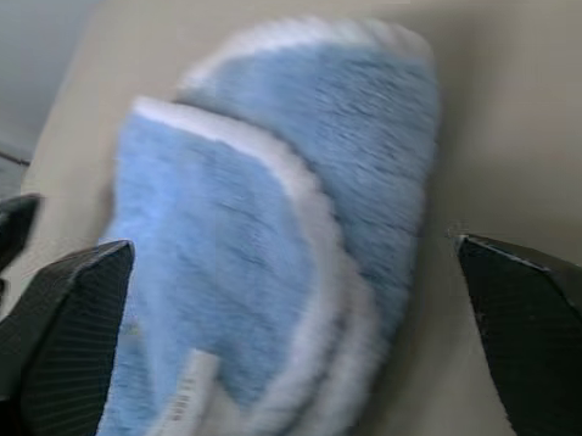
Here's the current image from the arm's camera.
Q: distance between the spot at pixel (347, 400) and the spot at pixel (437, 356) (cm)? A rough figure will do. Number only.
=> 2
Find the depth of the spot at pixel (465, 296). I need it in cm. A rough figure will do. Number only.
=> 10
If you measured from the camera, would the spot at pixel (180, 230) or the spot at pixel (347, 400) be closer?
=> spot at pixel (347, 400)
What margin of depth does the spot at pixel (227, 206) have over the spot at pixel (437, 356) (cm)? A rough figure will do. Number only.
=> 3
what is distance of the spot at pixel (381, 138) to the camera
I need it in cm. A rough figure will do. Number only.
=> 10
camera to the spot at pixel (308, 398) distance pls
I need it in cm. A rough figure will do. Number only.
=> 10
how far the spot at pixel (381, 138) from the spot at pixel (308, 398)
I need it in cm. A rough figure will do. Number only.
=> 6
